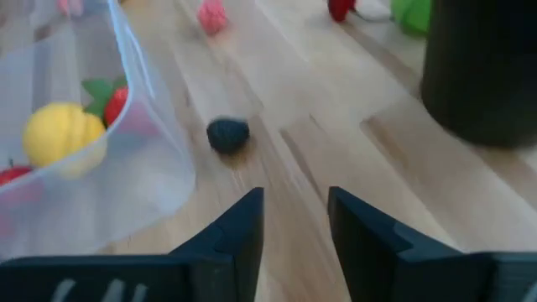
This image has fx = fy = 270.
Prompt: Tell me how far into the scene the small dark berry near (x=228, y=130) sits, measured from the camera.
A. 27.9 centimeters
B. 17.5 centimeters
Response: B. 17.5 centimeters

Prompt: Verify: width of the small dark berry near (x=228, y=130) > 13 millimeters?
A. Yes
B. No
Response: A. Yes

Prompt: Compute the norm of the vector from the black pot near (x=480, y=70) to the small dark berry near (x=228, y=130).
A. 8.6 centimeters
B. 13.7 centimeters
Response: B. 13.7 centimeters

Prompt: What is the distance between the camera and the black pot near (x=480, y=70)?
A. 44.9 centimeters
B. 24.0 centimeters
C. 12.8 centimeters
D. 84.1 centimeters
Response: C. 12.8 centimeters

